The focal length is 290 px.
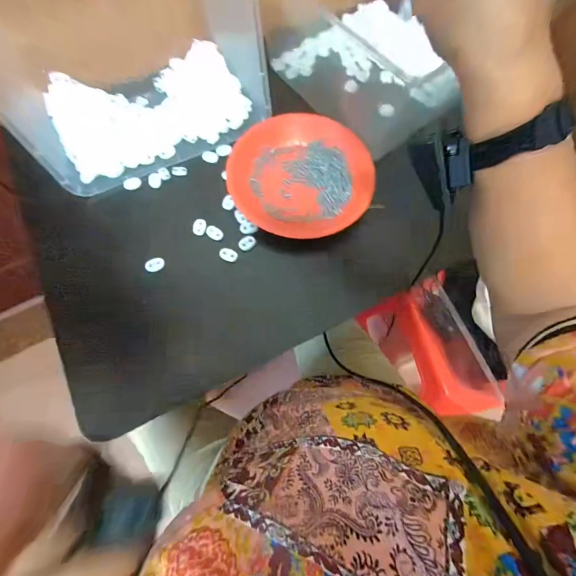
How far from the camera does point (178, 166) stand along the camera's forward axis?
424mm

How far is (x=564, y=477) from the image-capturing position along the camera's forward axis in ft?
0.538

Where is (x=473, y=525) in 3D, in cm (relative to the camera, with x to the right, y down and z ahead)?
(9.9, 12.7, 15.7)

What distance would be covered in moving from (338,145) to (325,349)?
13.10 inches

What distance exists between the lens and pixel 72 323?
1.175ft

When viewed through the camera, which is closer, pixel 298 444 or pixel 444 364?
pixel 298 444

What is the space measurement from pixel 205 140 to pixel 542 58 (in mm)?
377

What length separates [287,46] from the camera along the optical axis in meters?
0.486

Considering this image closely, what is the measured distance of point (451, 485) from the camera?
178 millimetres

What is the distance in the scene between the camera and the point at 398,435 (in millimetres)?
223

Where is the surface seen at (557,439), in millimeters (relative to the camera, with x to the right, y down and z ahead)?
(166, 93, 181)

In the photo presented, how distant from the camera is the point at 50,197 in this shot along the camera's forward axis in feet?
1.188

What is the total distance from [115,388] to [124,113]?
0.393 metres

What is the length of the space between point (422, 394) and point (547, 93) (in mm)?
611

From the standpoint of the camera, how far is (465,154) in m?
0.224

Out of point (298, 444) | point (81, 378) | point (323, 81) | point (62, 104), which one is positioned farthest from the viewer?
point (323, 81)

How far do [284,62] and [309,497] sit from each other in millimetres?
583

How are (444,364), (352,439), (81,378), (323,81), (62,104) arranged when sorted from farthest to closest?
(444,364), (323,81), (62,104), (81,378), (352,439)

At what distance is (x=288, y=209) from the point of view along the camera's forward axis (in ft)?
1.342

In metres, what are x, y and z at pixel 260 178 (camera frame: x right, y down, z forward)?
(-0.039, -0.156, 0.419)

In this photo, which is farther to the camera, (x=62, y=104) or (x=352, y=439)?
(x=62, y=104)

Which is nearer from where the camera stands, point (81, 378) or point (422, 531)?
point (422, 531)

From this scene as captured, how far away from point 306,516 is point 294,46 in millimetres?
627
